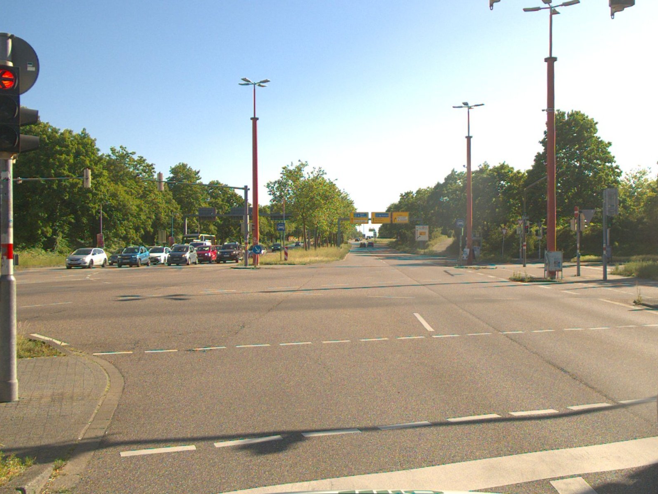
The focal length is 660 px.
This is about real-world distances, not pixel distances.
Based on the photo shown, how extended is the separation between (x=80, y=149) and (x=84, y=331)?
57.0m

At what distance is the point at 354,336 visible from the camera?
11481mm

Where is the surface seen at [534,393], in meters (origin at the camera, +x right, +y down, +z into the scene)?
(2.21, 1.50, 7.08)

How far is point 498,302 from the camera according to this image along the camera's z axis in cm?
1807

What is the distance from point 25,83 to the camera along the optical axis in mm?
6713

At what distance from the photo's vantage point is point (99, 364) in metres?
8.97

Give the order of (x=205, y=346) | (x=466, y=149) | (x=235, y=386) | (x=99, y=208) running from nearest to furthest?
1. (x=235, y=386)
2. (x=205, y=346)
3. (x=466, y=149)
4. (x=99, y=208)

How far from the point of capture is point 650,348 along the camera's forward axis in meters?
10.2

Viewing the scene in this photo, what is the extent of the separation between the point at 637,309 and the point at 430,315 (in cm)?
550

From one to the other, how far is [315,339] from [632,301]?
37.9ft

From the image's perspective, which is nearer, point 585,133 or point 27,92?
point 27,92

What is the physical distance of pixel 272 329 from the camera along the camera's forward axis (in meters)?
12.3

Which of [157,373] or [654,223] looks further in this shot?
[654,223]

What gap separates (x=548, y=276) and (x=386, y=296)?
13094 millimetres

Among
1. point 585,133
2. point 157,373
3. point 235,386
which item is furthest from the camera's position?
point 585,133

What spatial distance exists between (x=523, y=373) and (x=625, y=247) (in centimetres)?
6265

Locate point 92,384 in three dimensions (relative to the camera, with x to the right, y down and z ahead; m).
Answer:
(-2.68, 1.49, 7.67)

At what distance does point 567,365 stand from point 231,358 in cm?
458

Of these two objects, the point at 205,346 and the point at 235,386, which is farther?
the point at 205,346

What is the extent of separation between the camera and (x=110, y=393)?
7.23 metres

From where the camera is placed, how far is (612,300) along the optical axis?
1857 cm

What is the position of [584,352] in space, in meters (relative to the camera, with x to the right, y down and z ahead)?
(3.83, 1.51, 9.80)

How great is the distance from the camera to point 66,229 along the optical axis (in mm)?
69413
